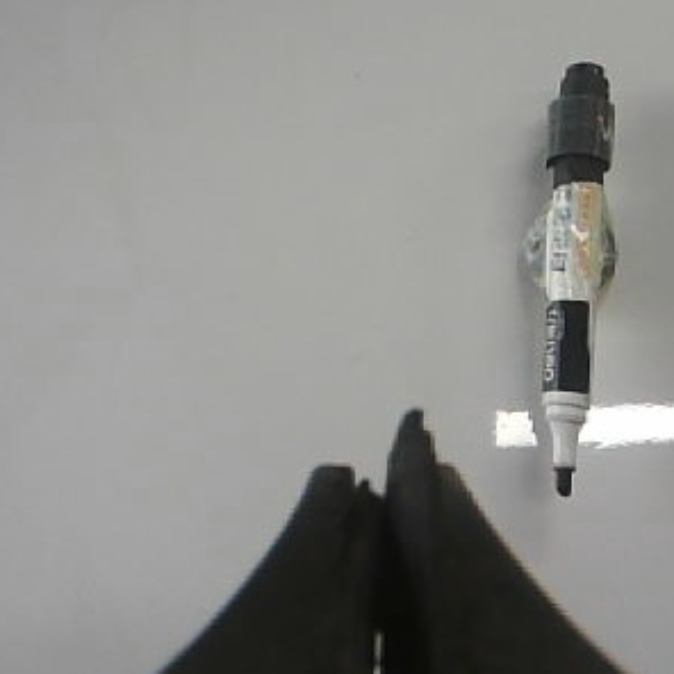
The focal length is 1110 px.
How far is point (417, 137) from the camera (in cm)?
37.8
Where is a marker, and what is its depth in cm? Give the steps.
Position in the image: (581, 114)
Endpoints: (578, 64), (578, 433)
Size in the image = 433 − 64 = 369 px
Physical size ≈ 11.3 cm
Depth = focal length × physical size / size in the image = 1110 × 11.3 / 369 = 34.0 cm
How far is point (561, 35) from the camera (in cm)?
38.3
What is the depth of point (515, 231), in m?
0.371
